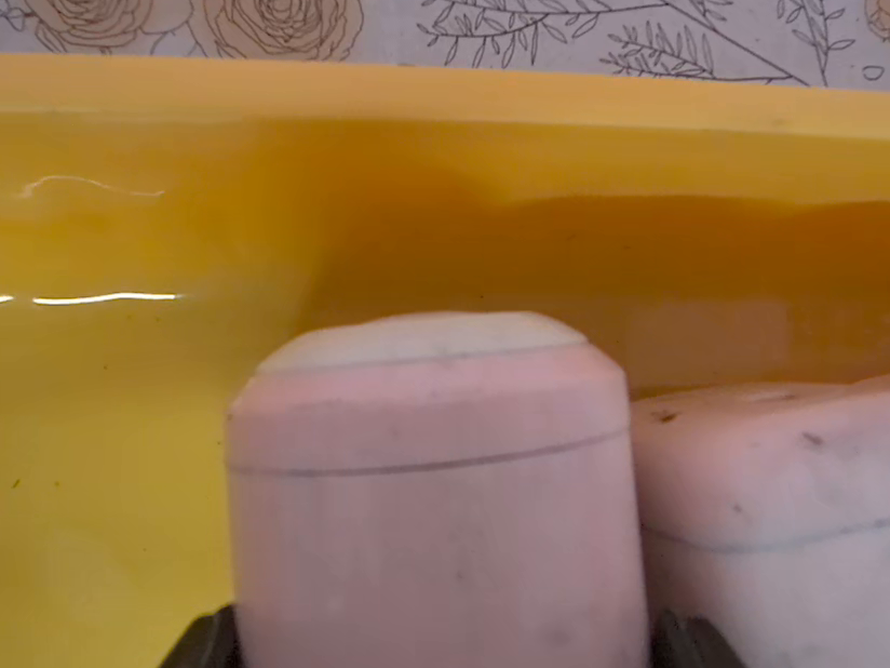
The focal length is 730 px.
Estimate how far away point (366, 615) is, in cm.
7.9
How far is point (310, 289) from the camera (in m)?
0.163
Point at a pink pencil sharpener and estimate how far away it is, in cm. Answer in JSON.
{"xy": [435, 475], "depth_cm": 8.0}
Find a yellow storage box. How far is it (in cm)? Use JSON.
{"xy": [198, 92], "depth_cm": 9.7}
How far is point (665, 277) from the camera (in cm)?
18.0
